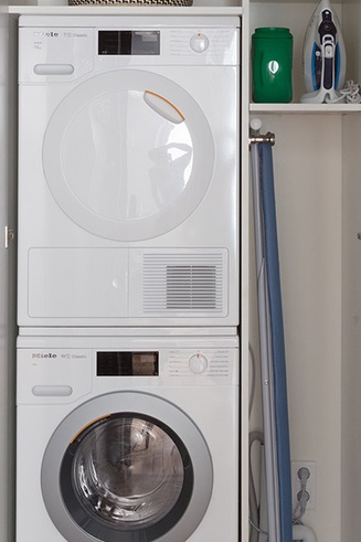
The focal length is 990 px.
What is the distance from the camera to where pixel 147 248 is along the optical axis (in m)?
2.68

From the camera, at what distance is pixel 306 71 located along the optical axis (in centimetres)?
284

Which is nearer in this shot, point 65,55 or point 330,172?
point 65,55

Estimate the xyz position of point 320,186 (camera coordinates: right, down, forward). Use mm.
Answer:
(447, -272, 3150)

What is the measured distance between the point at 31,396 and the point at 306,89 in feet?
4.01

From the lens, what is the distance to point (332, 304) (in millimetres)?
3180

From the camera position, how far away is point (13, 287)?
2841 mm

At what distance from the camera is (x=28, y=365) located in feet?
8.87

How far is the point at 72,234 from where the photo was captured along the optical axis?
2.68 metres

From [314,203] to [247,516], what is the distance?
1015 mm

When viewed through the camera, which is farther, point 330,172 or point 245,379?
point 330,172

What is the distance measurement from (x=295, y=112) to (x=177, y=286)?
2.10 ft

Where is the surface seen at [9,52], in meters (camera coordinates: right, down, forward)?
(-0.47, -0.60, 2.70)

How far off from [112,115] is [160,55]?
0.21 m

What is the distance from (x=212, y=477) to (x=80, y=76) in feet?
3.78

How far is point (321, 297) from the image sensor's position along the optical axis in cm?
318

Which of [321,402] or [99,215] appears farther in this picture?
[321,402]

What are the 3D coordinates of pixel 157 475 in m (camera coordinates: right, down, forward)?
(-0.06, 0.57, 2.76)

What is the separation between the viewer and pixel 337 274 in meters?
3.17

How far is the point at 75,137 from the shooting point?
2664 mm

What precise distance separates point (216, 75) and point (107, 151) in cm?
36
